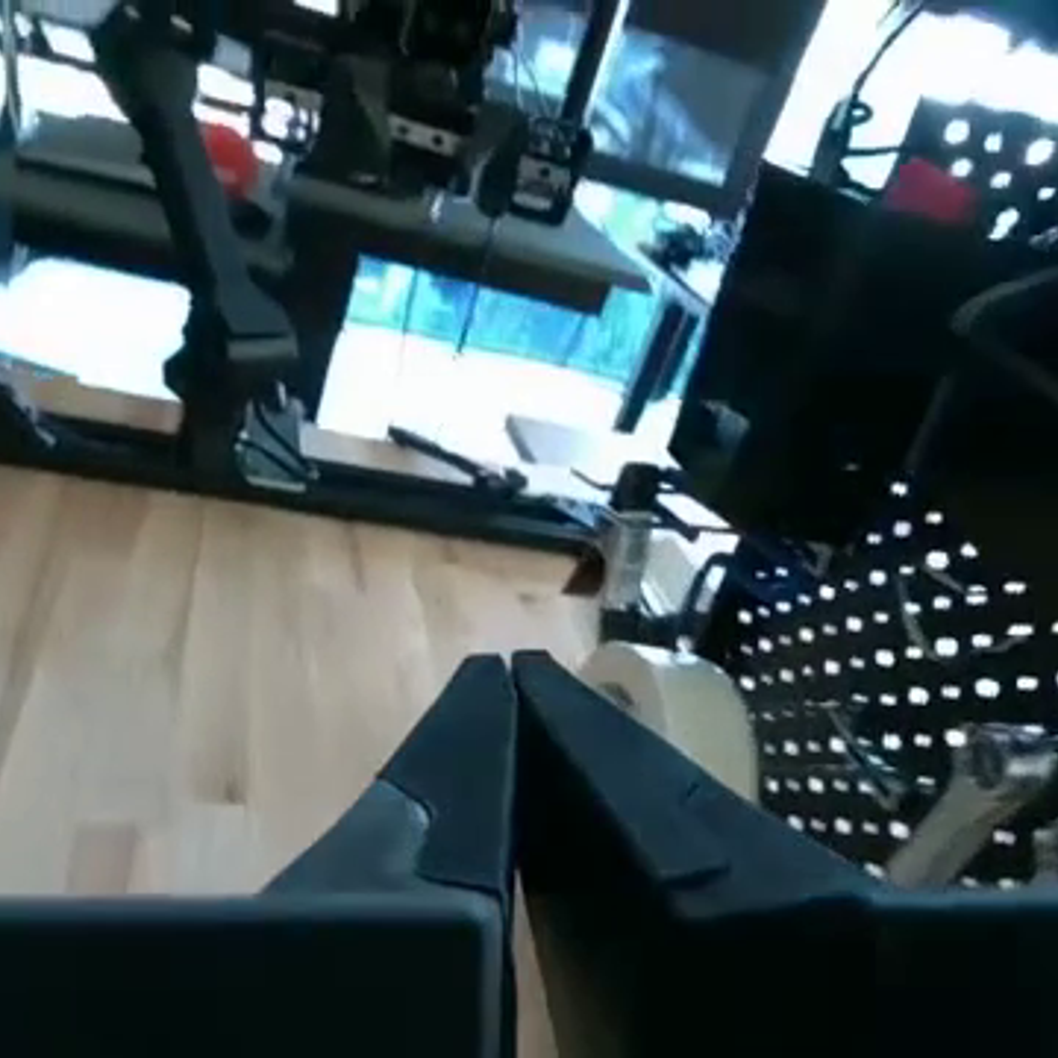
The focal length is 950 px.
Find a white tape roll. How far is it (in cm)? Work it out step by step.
Location: (671, 689)
Edges: (609, 644), (756, 752)
Apparent size = √((756 − 609)² + (752 − 644)²) = 182 px
Real size ≈ 7.4 cm
Distance from the camera = focal length × real size ÷ apparent size = 950 × 7.4 ÷ 182 = 38.6 cm
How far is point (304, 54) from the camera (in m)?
0.490
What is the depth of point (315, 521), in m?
0.820
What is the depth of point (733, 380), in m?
0.391
